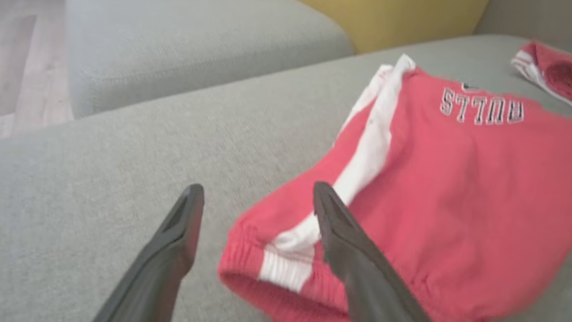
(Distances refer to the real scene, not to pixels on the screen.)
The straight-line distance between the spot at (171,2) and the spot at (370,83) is 0.483 metres.
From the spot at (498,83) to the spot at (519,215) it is 0.257 metres.
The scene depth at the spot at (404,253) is 0.123 metres.
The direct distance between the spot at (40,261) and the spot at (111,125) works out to 0.149 metres.
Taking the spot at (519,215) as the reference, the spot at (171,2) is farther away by 0.400 metres.
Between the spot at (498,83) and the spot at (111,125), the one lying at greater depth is the spot at (498,83).
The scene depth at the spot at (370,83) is 0.326 metres.
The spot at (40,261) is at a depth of 0.150 metres.
